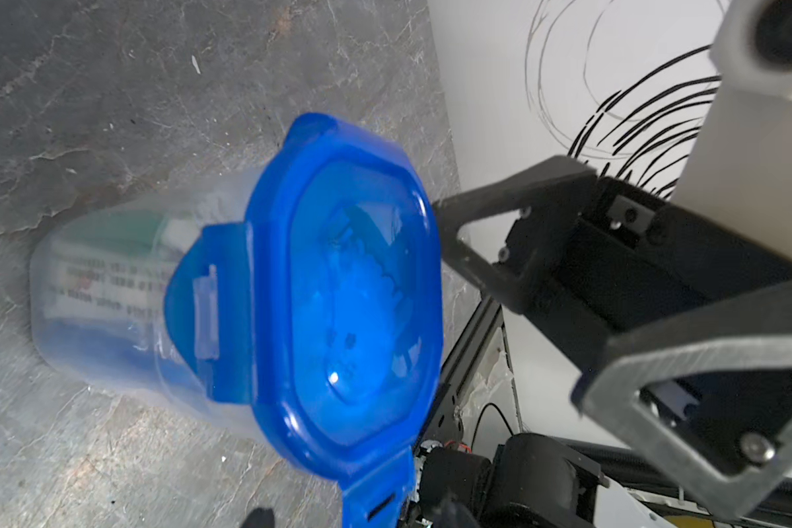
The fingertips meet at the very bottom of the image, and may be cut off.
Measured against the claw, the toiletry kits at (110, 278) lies left.
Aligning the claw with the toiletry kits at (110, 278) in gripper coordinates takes 0.078 meters left and 0.022 meters up.
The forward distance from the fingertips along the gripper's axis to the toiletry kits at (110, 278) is 0.063 meters.
